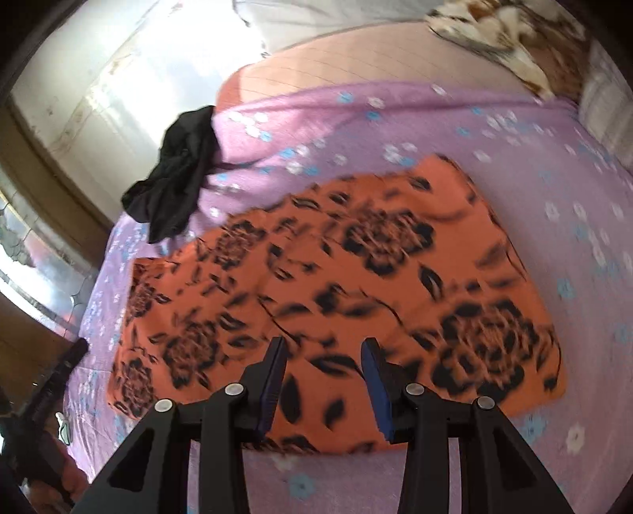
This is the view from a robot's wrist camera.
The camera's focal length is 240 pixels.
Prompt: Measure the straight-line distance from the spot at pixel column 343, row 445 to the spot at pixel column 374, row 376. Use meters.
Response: about 0.078 meters

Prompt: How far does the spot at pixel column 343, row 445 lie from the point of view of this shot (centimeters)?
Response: about 12.9 centimeters

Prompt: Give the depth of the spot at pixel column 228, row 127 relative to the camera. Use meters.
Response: about 0.407 meters

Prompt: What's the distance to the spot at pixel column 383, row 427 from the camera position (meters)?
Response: about 0.070 meters

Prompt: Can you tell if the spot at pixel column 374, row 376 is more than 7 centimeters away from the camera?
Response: yep

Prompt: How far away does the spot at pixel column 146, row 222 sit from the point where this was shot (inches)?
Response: about 18.0 inches

